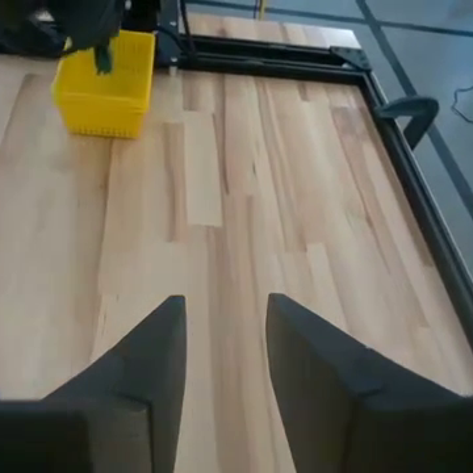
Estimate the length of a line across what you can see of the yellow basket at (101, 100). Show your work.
True size: about 11.3 cm
Opposite edges: (55, 78), (150, 87)
Apparent size = sqrt((150 - 55)^2 + (87 - 78)^2) = 95 px
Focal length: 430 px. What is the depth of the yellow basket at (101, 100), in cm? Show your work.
Distance = focal length * true size / apparent size = 430 * 11.3 / 95 = 51.1 cm
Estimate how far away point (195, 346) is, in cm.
40.7
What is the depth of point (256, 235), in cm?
49.4
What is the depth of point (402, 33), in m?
2.698
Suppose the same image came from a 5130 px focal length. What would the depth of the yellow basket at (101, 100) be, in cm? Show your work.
Distance = focal length * true size / apparent size = 5130 * 11.3 / 95 = 610.2 cm
